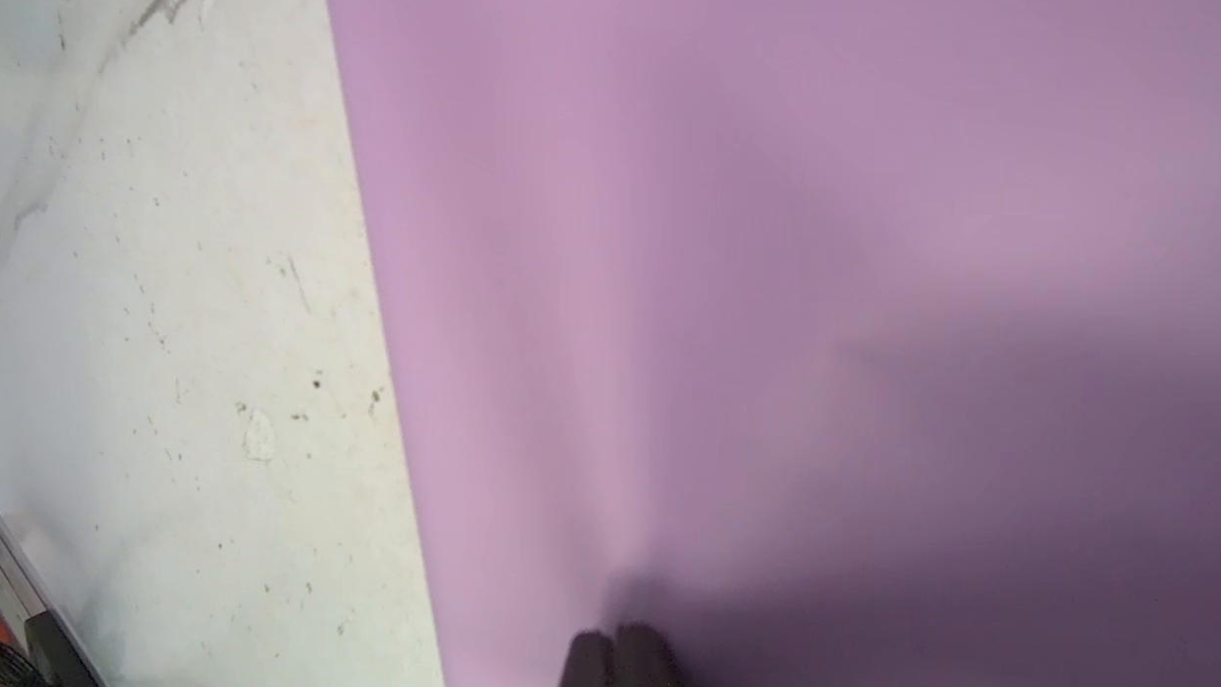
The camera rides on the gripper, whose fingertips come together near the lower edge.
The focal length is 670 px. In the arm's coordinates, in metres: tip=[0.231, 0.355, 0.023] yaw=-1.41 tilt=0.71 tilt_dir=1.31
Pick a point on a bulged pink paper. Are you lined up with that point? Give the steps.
Bulged pink paper: at (959, 94)
Spot straight below the gripper: (621, 646)
Offset right in the picture ≈ 0.039 m
Offset up in the picture ≈ 0.072 m
Picture right, in the arm's axes = (cos(yaw), sin(yaw)) = (cos(-1.41), sin(-1.41)) = (0.160, -0.987)
Picture up, in the arm's axes = (-sin(yaw), cos(yaw)) = (0.987, 0.160)
Move = offset right * picture right + offset up * picture up = 0.039 * (0.160, -0.987) + 0.072 * (0.987, 0.160) = (0.077, -0.027) m
Goal = tip + move = (0.231, 0.355) + (0.077, -0.027) = (0.308, 0.328) m
Distance to move = sqrt(0.077^2 + (-0.027)^2) = 0.082 m
Lined up (within 0.02 m)? 0.082 >= 0.02, so no
